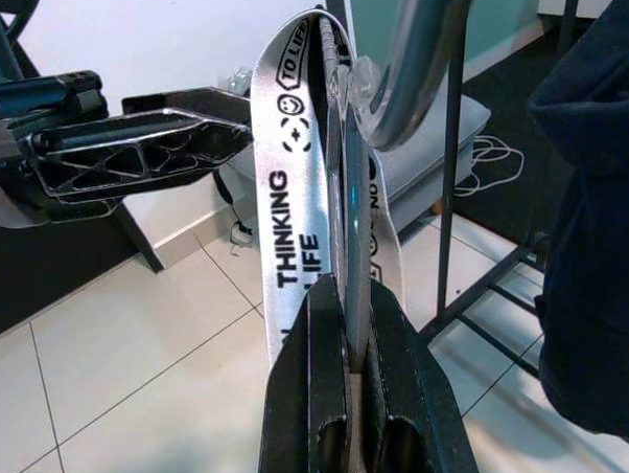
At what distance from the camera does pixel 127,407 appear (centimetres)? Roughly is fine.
around 98 centimetres
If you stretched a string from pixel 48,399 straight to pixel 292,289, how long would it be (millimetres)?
around 1170 millimetres
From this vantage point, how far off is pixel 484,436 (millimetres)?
around 835 millimetres
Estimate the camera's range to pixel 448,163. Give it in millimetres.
around 660 millimetres
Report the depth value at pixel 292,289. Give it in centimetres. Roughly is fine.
around 13 centimetres
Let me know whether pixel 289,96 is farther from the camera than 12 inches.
nope
